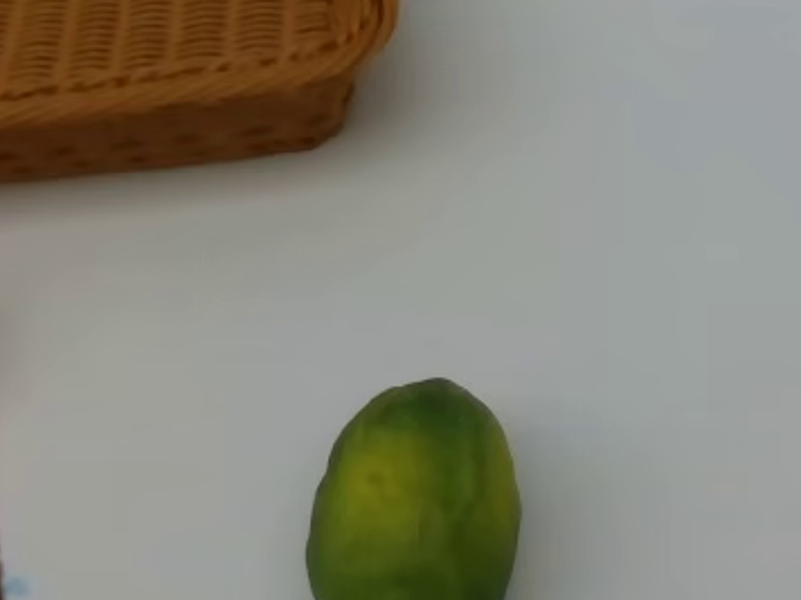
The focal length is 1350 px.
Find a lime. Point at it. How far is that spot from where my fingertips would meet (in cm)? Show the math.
Where the fingertips would meet: pixel (468, 566), depth ≈ 12.0 cm
Lime: pixel (415, 524), depth ≈ 36.1 cm
Forward = object depth − fingertip depth = 36.1 − 12.0 = 24.1 cm
Right of the fingertips ≈ -0.5 cm
Down from the fingertips ≈ 5.1 cm
Distance = √(forward² + right² + down²) = √(24.1² + (-0.5)² + 5.1²) = 24.6 cm
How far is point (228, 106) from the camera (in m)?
0.50
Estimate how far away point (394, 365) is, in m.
0.47
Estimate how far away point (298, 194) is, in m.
0.53
